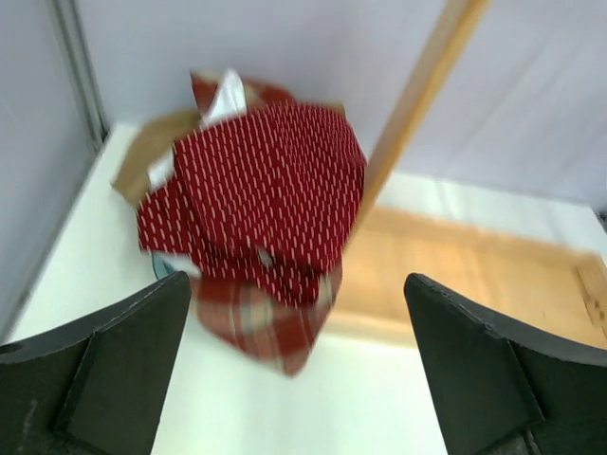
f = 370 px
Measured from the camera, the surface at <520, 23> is 56.1 cm away.
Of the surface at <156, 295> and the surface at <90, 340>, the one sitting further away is the surface at <156, 295>.
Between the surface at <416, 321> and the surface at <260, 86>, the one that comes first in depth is the surface at <416, 321>.
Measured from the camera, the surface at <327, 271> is 41.1 cm away.
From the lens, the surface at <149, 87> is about 65.0 cm away.
